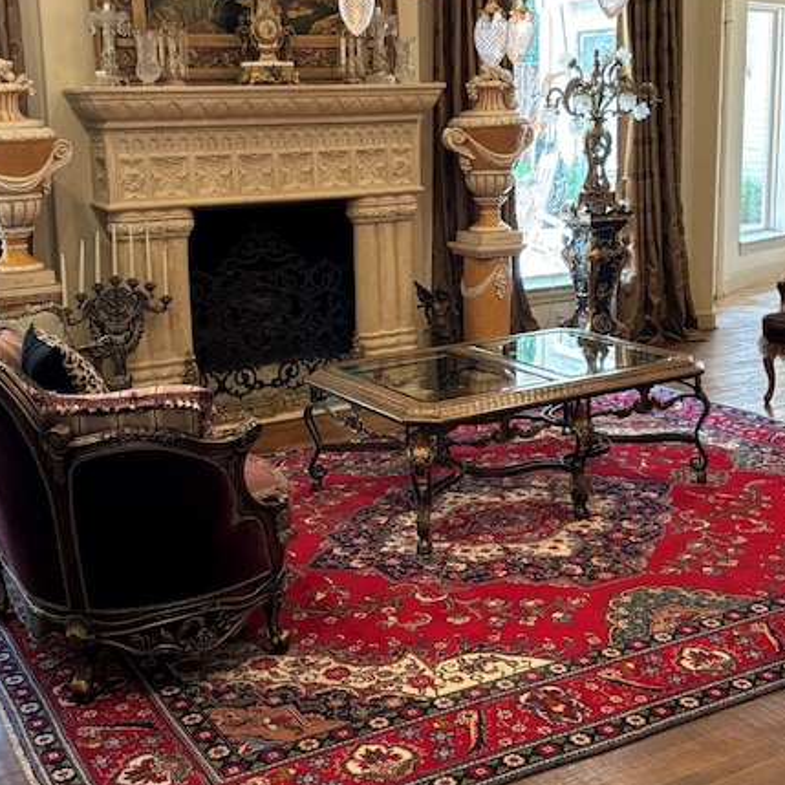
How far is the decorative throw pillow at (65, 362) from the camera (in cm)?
331.4
